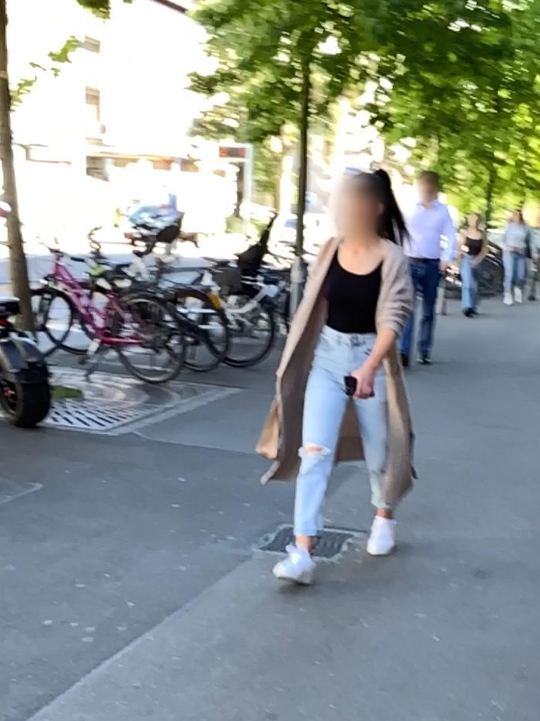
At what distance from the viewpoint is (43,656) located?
3.83m

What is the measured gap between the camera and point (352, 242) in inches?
190

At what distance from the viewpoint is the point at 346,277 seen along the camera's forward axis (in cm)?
487

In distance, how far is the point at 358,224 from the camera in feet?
15.8

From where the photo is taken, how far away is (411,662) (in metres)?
3.93

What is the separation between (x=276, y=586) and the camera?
476 cm

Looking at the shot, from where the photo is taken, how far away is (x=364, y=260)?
483 cm
